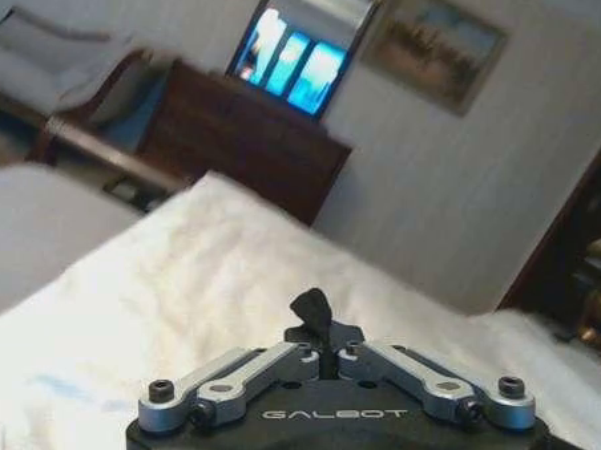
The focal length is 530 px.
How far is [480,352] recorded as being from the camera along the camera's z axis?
1.424 m

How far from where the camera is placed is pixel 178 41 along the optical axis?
3.411m

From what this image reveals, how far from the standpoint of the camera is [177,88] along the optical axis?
3.006 meters

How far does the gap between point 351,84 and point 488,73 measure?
0.914 m

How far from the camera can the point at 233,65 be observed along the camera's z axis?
11.170ft

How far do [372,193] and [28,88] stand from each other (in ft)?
7.287

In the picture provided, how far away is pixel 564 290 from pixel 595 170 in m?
0.838

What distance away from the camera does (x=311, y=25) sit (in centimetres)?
337.7

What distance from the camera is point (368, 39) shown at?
3.417m

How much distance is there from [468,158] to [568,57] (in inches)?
35.99

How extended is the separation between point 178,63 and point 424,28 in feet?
5.276

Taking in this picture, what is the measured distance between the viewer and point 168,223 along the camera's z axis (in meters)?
1.165

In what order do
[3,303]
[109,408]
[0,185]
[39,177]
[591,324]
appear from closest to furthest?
[109,408] → [3,303] → [0,185] → [39,177] → [591,324]

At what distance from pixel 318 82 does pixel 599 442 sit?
9.082 ft

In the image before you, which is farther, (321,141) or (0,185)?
(321,141)

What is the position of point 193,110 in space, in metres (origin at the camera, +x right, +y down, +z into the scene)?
(-0.623, -0.667, 3.037)

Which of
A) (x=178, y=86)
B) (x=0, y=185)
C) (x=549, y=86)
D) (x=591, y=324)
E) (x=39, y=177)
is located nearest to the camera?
(x=0, y=185)

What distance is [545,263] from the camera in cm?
363.5

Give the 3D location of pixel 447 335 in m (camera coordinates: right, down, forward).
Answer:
(0.391, 0.294, 1.412)

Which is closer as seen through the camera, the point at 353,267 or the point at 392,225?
the point at 353,267

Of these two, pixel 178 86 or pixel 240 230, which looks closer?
pixel 240 230

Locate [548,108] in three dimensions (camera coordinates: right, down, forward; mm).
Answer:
(1677, -793, 3555)

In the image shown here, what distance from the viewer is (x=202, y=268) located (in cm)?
99.9
